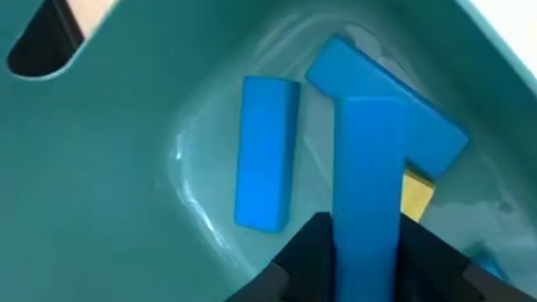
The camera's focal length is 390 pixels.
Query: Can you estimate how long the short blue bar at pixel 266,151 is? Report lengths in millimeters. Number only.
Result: 76
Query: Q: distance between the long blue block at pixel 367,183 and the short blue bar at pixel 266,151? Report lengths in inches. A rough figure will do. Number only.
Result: 4
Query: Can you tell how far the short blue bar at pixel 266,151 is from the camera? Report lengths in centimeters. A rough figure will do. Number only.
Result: 19
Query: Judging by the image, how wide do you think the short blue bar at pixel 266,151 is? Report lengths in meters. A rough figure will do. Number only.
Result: 0.03
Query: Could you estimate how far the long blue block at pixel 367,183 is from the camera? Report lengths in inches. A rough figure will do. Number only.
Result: 3
